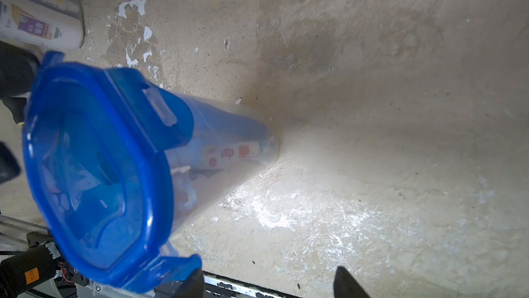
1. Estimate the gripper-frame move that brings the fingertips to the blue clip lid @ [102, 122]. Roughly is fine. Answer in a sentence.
Shift 59 millimeters to the left, 67 millimeters up and 8 millimeters forward.
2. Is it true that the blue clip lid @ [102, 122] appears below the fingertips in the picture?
No.
